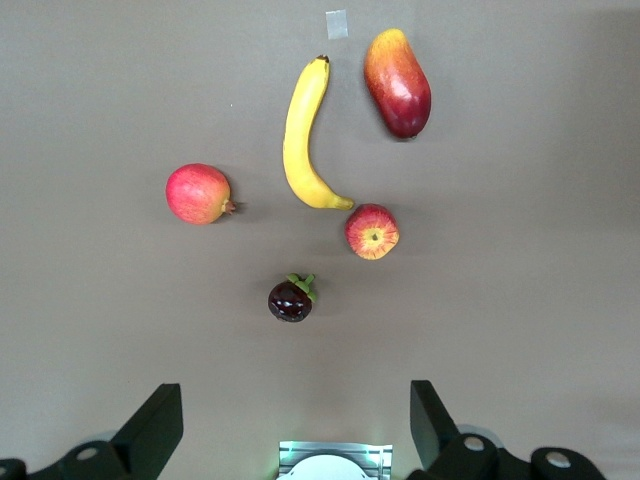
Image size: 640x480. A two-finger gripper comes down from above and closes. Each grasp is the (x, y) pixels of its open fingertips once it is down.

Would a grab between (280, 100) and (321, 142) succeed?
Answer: Yes

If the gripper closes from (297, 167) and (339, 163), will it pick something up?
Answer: No

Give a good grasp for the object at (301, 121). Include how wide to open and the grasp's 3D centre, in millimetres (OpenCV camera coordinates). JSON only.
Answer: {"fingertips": [[277, 149], [319, 140]], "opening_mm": 56, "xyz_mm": [-33, -128, 500]}

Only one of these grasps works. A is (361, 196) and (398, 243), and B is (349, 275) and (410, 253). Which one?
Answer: A

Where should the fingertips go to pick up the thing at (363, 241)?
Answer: [[338, 236], [403, 219]]

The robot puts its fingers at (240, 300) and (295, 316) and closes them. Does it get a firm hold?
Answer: No

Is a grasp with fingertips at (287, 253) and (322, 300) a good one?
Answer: No

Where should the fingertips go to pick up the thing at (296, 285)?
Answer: [[264, 289], [320, 303]]

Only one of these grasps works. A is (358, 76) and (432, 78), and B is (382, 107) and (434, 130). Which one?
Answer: A

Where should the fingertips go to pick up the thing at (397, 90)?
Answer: [[365, 104], [430, 69]]

